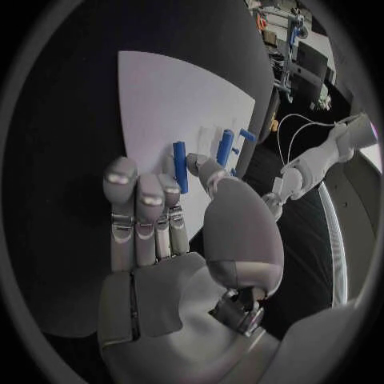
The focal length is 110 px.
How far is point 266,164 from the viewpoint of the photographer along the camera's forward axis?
1.667 metres

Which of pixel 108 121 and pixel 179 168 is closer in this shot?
pixel 108 121

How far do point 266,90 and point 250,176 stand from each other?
118.9 cm

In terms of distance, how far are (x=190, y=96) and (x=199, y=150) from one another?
0.076 meters

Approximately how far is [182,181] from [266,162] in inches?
86.33

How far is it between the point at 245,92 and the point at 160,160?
0.264 metres

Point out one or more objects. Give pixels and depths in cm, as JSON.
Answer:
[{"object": "blue peg", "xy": [180, 166], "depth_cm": 13.6}]

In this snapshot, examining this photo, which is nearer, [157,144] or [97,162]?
[97,162]

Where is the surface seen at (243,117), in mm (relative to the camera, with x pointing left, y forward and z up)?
(-151, 252, 167)

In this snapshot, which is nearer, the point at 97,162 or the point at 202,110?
the point at 97,162

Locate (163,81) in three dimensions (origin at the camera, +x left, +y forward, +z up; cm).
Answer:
(2.5, 8.1, 8.5)

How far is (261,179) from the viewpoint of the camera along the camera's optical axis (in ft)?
4.536

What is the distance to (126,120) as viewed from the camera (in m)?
0.076

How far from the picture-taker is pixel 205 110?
141mm

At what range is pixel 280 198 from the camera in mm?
306

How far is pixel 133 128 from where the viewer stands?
0.084 m

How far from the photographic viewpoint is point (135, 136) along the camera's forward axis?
9.0cm

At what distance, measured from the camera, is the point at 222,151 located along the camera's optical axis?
0.185m
